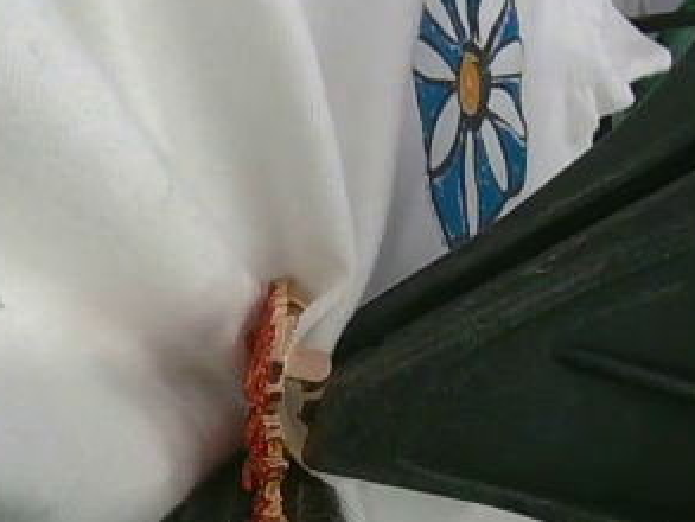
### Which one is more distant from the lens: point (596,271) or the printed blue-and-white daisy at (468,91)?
the printed blue-and-white daisy at (468,91)

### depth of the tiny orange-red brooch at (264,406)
about 11.9 centimetres

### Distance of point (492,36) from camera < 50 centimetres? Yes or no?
yes

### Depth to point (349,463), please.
about 12.2 centimetres

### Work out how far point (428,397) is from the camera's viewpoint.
about 11.9 centimetres

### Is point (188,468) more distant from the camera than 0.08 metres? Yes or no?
yes

